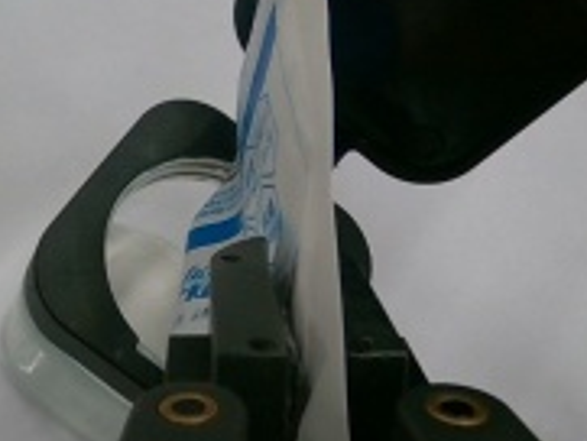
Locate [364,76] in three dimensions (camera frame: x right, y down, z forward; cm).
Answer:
(1.7, -3.5, 18.2)

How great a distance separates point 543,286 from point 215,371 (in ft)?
0.953

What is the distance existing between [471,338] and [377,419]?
23.5 centimetres

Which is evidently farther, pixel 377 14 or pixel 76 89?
pixel 76 89

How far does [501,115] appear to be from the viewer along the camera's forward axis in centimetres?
17.5

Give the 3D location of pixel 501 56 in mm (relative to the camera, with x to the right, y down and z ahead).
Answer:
(46, -36, 168)

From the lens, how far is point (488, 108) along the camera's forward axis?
176mm

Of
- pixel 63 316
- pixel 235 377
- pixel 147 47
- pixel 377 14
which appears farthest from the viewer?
pixel 147 47

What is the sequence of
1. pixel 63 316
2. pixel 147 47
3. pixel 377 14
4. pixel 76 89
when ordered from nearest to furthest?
1. pixel 63 316
2. pixel 377 14
3. pixel 76 89
4. pixel 147 47

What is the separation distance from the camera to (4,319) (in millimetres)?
217

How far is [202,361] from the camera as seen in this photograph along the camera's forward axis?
90mm

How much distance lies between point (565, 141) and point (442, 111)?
24.0 centimetres

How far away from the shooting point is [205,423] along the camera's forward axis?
7.1 centimetres

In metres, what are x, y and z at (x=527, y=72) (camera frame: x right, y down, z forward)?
(0.051, -0.032, 0.168)

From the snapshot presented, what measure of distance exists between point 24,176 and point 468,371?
7.68 inches

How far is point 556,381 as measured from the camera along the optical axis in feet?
1.064

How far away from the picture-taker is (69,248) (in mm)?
153

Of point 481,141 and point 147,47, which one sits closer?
point 481,141

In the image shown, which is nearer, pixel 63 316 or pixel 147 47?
pixel 63 316

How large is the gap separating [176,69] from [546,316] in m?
0.201

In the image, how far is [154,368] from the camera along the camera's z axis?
15.1cm

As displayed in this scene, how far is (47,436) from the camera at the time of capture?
0.209 m

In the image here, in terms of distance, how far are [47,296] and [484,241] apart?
9.30 inches
